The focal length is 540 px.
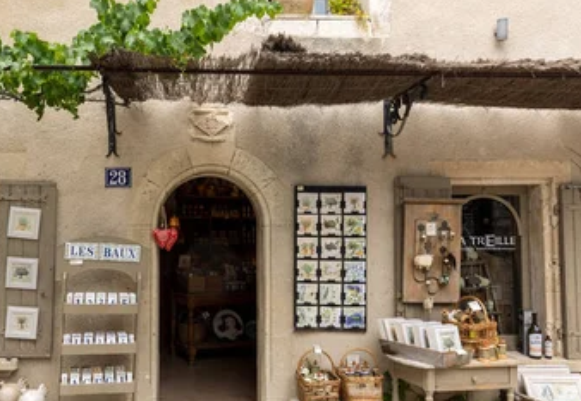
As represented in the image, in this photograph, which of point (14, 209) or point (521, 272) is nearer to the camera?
point (14, 209)

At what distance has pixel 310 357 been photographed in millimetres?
4428

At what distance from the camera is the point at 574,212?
4764 mm

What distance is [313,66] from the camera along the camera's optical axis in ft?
11.0

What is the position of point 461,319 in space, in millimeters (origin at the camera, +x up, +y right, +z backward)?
(-917, 1310, -4292)

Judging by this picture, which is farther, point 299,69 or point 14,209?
point 14,209

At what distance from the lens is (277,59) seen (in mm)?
3251

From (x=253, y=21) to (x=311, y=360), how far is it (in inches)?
113

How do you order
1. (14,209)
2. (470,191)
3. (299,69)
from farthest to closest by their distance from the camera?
(470,191) → (14,209) → (299,69)

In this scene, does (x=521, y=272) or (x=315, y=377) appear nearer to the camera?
(x=315, y=377)

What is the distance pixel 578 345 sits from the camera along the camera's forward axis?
15.4ft

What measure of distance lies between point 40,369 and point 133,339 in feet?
2.91

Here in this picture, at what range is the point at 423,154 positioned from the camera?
15.3 ft

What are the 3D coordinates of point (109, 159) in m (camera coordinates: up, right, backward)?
(0.34, -1.49, -4.31)

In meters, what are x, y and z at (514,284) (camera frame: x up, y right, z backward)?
(-0.76, 2.01, -5.04)

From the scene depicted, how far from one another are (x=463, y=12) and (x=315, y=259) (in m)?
2.47

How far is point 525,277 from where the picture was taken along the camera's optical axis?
4.98 meters

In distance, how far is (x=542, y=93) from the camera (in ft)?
13.3

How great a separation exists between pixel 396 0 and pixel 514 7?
104cm

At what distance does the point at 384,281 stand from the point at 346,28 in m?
2.18

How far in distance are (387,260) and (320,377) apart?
1.12 m

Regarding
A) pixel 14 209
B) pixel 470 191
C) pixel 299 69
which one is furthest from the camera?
pixel 470 191

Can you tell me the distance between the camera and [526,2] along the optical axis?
4858 mm
